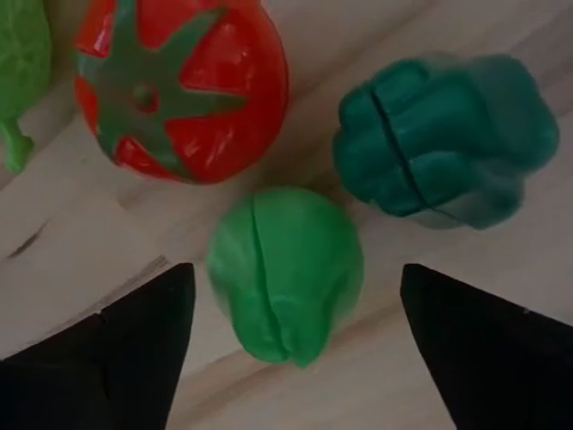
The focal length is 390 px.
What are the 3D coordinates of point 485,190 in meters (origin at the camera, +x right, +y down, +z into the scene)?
(0.040, -0.005, 0.080)

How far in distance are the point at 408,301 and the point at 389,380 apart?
80mm

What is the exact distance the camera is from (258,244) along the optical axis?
99 millimetres

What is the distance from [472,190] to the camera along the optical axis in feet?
0.26

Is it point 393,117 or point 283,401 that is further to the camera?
point 283,401

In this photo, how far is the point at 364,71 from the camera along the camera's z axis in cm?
12.1

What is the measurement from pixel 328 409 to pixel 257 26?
162 mm

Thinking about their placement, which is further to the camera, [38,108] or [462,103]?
[38,108]

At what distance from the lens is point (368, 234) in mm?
142

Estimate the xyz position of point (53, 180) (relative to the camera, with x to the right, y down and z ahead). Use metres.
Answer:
(-0.090, -0.013, 0.144)

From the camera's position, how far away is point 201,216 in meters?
0.14

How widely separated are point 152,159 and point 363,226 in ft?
0.26

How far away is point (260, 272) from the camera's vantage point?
95 mm

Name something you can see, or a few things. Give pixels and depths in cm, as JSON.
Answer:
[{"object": "red tomato", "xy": [179, 88], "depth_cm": 8.1}, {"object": "dark green pepper", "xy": [442, 136], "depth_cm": 7.4}, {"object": "light green vegetable", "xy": [287, 287], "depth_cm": 9.3}]

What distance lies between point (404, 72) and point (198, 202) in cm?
8.9

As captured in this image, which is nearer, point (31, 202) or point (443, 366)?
point (443, 366)

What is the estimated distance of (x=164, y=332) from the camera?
80mm

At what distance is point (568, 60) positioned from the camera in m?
0.12
